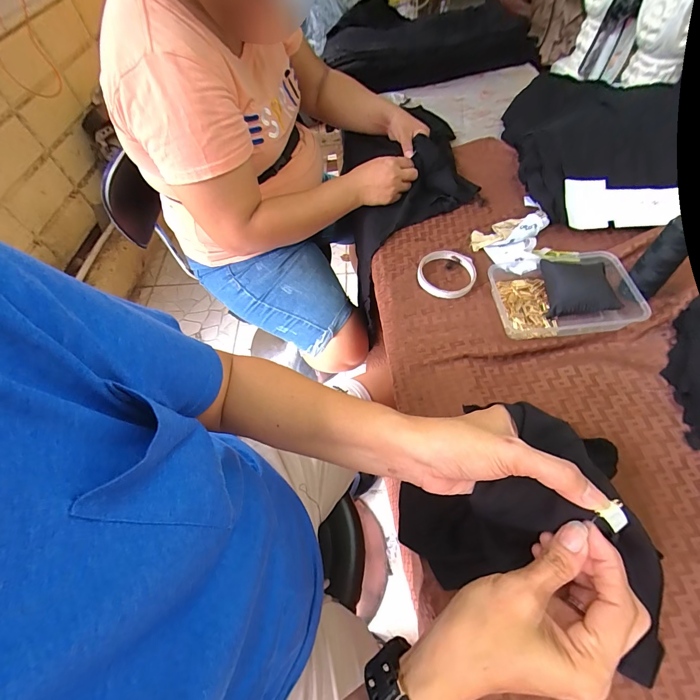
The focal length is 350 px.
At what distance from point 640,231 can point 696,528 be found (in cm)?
40.3

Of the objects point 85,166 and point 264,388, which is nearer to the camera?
point 264,388

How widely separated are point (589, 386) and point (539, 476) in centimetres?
28.2

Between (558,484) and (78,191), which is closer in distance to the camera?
(558,484)

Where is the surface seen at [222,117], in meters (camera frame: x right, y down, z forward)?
(-0.169, -0.308, 0.459)

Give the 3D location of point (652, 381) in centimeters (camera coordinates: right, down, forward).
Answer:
(37.4, 3.8, 42.9)

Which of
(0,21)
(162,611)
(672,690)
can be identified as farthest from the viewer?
(0,21)

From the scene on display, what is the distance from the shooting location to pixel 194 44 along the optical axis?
1.421 feet

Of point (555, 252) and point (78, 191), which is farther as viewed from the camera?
point (78, 191)

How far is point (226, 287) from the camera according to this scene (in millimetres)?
735

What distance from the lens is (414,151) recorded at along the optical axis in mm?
634

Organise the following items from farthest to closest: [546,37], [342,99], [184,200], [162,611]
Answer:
[546,37], [342,99], [184,200], [162,611]

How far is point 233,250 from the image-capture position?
573mm

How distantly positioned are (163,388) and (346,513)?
406 millimetres

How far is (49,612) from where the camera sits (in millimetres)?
166

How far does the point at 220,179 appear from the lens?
48.6 centimetres

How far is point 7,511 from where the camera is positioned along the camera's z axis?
0.165 metres

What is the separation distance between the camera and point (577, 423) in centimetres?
41.7

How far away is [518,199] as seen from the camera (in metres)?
0.605

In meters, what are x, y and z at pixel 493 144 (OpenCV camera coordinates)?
(0.290, -0.415, 0.701)

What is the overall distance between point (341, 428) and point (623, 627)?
20.4cm

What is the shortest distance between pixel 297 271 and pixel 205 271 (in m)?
0.209

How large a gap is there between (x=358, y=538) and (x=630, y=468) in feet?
1.272
